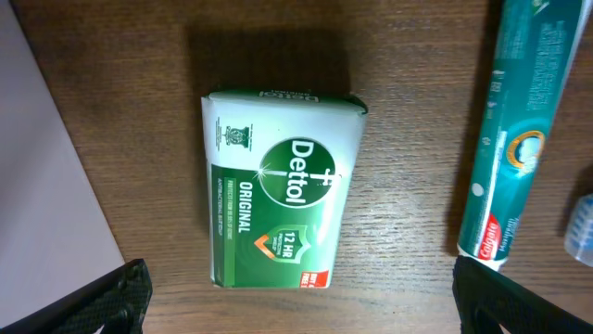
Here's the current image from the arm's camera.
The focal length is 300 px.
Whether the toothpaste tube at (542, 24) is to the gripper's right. yes
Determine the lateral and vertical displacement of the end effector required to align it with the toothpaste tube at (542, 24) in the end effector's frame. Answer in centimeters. right: 8.5, then up: 7.3
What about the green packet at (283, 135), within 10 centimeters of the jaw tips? yes
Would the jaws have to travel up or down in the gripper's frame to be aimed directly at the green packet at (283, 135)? up
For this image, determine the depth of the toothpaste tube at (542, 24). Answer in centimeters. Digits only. 10.2
